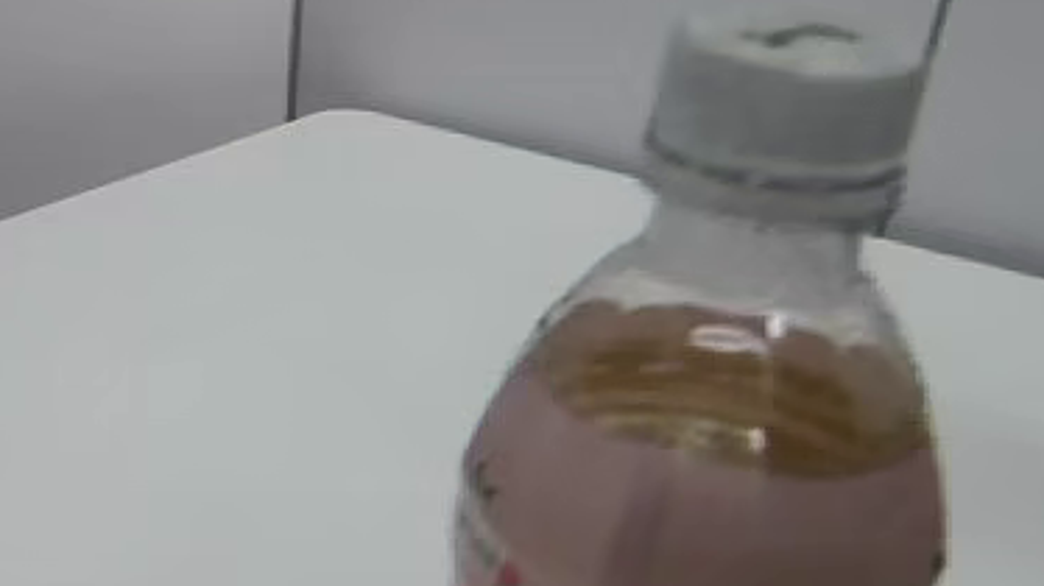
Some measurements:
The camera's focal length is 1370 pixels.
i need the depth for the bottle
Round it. approx. 15 centimeters
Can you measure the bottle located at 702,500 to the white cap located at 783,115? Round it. approx. 4 centimeters
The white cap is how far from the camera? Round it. approx. 15 centimeters
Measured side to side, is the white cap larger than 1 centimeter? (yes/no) yes
